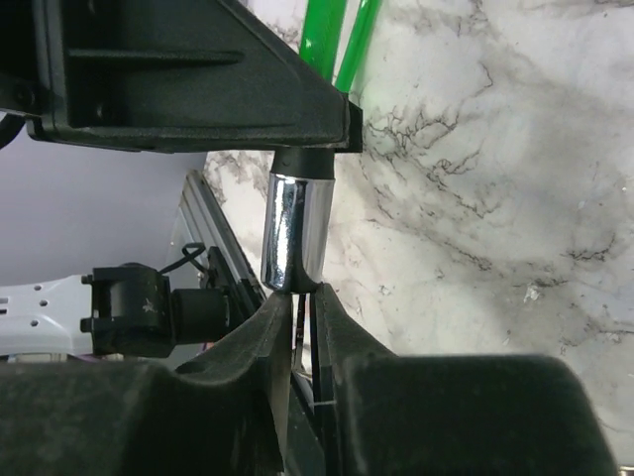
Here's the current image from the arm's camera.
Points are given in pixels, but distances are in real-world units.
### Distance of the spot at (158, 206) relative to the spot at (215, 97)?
600 mm

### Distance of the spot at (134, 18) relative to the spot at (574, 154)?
176 mm

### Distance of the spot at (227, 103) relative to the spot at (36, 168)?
570 mm

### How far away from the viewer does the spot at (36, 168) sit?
540 mm

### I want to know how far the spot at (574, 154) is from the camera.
167 mm

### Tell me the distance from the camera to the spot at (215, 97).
114 mm

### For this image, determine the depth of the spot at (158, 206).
661 mm

